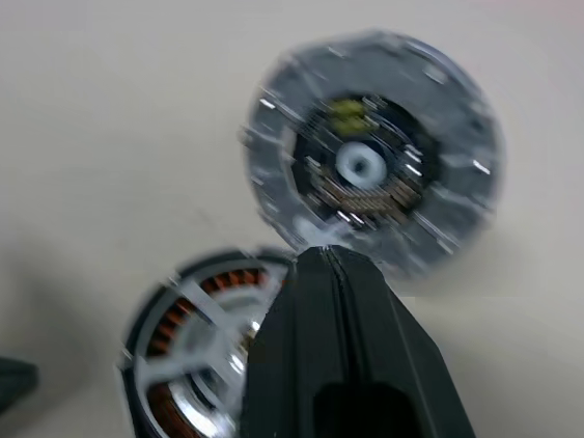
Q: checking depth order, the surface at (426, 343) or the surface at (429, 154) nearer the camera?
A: The surface at (426, 343)
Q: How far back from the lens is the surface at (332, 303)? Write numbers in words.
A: Seven centimetres
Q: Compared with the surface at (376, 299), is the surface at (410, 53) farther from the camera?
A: Yep
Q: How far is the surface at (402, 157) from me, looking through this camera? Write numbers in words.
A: Fourteen centimetres
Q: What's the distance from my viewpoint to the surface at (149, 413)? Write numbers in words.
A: Thirteen centimetres
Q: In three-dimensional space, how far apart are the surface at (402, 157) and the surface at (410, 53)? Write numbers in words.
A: Three centimetres
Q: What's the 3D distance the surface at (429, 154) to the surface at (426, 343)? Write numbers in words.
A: Nine centimetres
